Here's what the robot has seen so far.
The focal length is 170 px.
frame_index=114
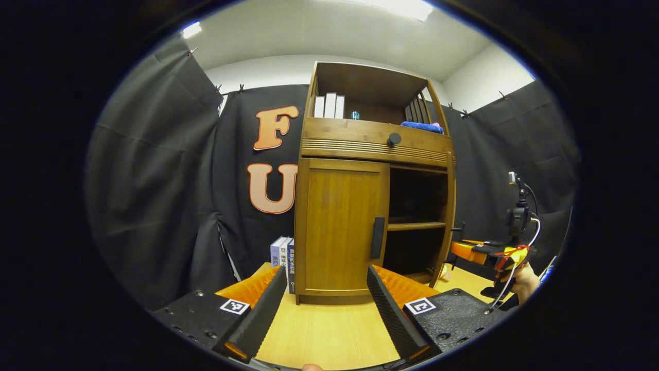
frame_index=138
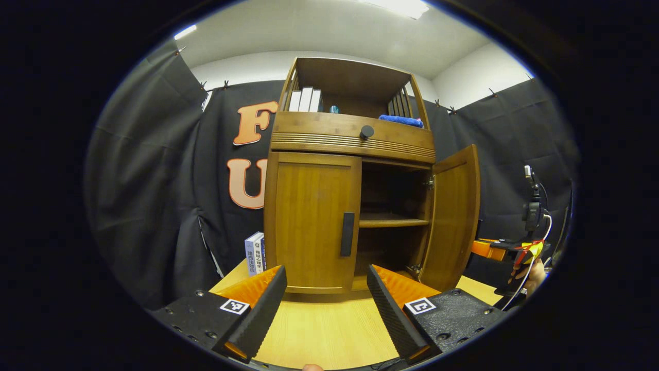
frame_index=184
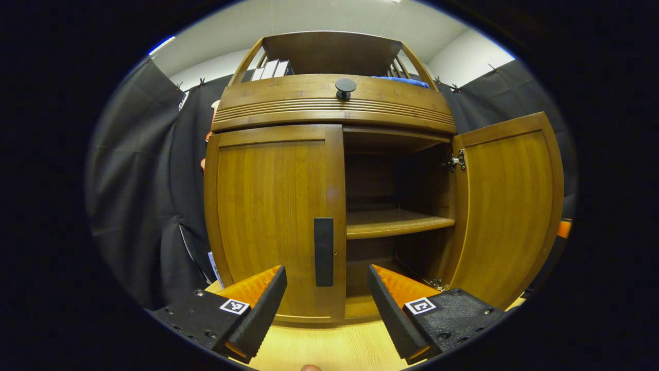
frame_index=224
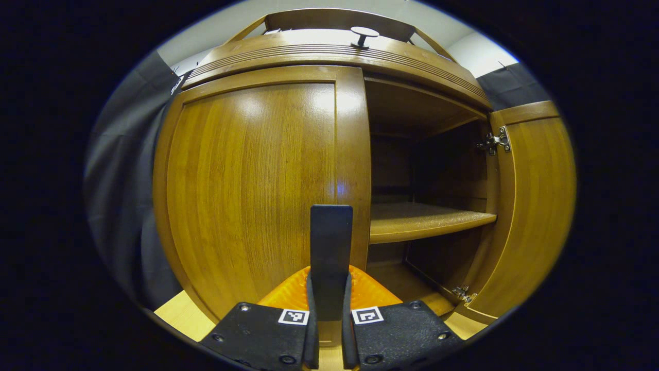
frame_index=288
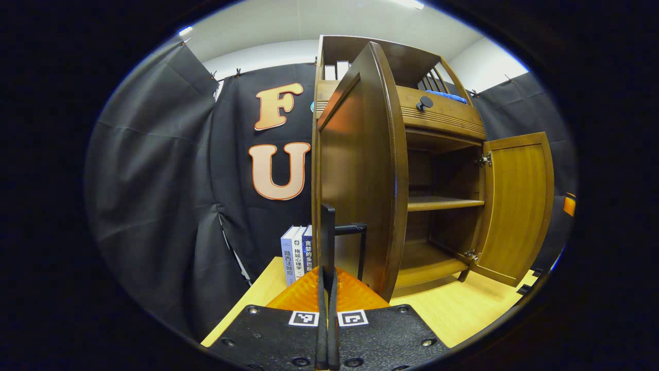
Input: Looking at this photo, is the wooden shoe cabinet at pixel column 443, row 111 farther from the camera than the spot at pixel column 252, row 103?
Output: No
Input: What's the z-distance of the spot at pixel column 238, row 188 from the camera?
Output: 0.860 m
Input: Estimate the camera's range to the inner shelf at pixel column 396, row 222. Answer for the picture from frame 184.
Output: 0.359 m
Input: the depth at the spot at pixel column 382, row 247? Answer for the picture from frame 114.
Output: 0.469 m
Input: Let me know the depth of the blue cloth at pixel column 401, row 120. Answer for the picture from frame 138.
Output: 0.535 m
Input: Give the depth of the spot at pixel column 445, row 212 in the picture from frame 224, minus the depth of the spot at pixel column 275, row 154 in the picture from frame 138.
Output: -0.192 m
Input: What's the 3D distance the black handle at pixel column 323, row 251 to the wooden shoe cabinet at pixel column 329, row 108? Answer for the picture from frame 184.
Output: 0.294 m
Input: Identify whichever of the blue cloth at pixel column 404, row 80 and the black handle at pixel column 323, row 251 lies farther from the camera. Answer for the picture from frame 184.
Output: The blue cloth
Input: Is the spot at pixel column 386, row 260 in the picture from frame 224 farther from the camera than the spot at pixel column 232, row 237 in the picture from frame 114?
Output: No
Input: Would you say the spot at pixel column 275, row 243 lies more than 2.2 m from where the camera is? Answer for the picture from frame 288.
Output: No
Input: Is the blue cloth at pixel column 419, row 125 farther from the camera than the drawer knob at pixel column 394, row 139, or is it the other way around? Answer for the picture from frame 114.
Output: The blue cloth
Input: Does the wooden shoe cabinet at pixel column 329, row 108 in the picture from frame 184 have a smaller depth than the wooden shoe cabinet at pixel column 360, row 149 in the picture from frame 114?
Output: Yes
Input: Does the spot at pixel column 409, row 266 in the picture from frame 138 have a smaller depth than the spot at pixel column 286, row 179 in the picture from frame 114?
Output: Yes
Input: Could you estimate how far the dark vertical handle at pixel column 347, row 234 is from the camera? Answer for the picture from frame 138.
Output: 0.444 m
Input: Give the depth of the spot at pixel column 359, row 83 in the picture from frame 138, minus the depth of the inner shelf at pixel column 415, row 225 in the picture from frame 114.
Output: 0.253 m
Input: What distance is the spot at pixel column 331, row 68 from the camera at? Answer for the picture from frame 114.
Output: 0.640 m
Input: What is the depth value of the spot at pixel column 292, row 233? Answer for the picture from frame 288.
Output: 0.559 m
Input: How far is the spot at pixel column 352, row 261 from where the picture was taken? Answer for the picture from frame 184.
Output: 0.664 m
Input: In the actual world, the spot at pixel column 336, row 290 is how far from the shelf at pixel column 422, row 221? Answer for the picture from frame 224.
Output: 0.176 m
